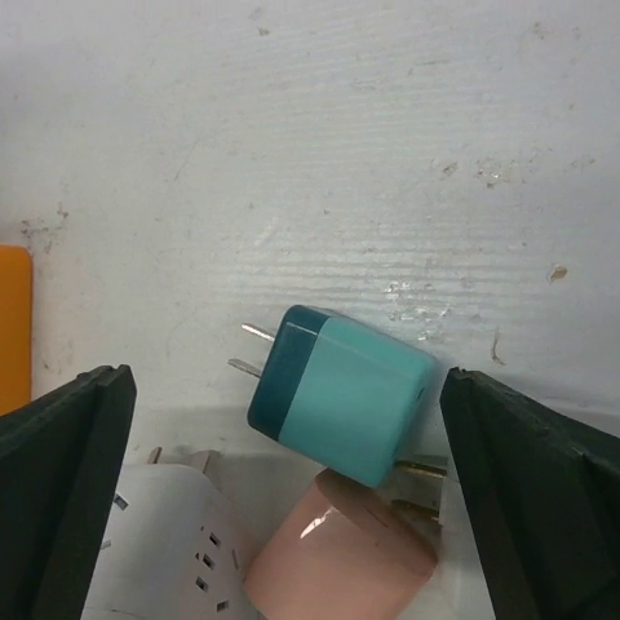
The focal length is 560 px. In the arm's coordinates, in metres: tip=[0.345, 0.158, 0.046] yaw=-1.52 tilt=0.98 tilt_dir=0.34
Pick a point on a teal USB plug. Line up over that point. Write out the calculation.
Teal USB plug: at (345, 380)
Going straight down, the gripper lands at: (306, 374)
Error right in the image: about 0.011 m
Error up in the image: about -0.002 m
Image right, in the arm's axes = (cos(yaw), sin(yaw)) = (cos(-1.52), sin(-1.52)) = (0.051, -0.999)
Image up, in the arm's axes = (-sin(yaw), cos(yaw)) = (0.999, 0.051)
Move = error right * image right + error up * image up = 0.011 * (0.051, -0.999) + (-0.002) * (0.999, 0.051) = (-0.001, -0.011) m
Target = tip + move = (0.345, 0.158) + (-0.001, -0.011) = (0.344, 0.147) m
Length of the move = sqrt((-0.001)^2 + (-0.011)^2) = 0.011 m
Lined up already (within 0.02 m)? 0.011 < 0.02, so yes
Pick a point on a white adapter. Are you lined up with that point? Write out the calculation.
White adapter: at (175, 558)
Going straight down, the gripper lands at: (306, 374)
Error right in the image: about -0.029 m
Error up in the image: about -0.049 m
Image right, in the arm's axes = (cos(yaw), sin(yaw)) = (cos(-1.52), sin(-1.52)) = (0.051, -0.999)
Image up, in the arm's axes = (-sin(yaw), cos(yaw)) = (0.999, 0.051)
Move = error right * image right + error up * image up = -0.029 * (0.051, -0.999) + (-0.049) * (0.999, 0.051) = (-0.050, 0.026) m
Target = tip + move = (0.345, 0.158) + (-0.050, 0.026) = (0.295, 0.184) m
Length of the move = sqrt((-0.050)^2 + 0.026^2) = 0.056 m
Lined up (within 0.02 m)? 0.056 >= 0.02, so no
